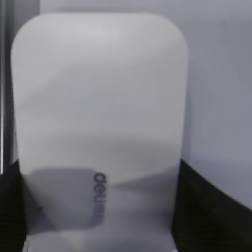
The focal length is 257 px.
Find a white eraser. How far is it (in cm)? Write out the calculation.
Pixel: (99, 94)
Edges: (16, 132), (182, 132)
Apparent span = 182 - 16 = 166 px
Real span ≈ 6.0 cm
Distance from the camera = focal length · real span / apparent span = 257 · 6.0 / 166 = 9.3 cm
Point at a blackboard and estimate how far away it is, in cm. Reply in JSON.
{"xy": [225, 78], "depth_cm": 13.1}
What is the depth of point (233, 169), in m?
0.15
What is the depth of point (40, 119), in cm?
9.1
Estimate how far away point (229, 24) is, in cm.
12.3
